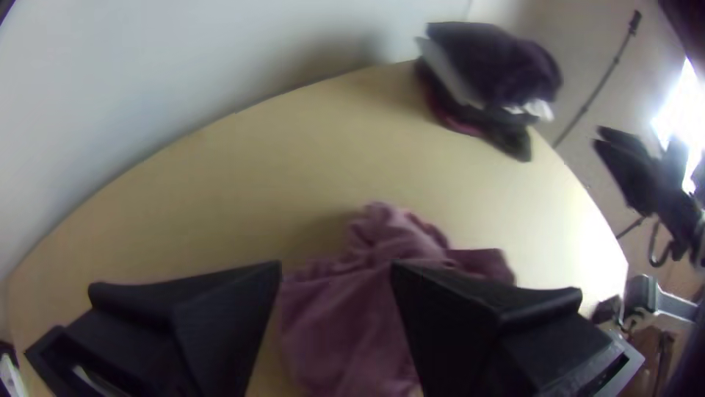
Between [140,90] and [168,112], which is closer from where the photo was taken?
[140,90]

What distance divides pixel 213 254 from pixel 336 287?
0.142 metres

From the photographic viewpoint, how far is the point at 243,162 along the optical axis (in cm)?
31.7

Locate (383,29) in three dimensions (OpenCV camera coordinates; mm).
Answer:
(127, -451, 538)

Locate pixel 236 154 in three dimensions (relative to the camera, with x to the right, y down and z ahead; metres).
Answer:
(-0.133, -0.067, 0.323)

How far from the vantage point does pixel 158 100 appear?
0.345 m

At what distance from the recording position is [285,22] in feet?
1.267

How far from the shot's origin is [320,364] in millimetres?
180

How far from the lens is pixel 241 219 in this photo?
0.903 feet

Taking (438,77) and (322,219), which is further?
(438,77)

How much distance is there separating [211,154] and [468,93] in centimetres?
39.9

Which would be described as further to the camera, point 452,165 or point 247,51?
point 247,51

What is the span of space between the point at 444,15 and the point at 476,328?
2.936 feet

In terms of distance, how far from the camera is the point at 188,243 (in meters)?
0.254

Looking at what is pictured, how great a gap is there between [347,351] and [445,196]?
0.231 metres

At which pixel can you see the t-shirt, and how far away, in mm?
(338, 327), 186 mm

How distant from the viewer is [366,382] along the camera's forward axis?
158 mm

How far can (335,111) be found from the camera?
1.251 feet
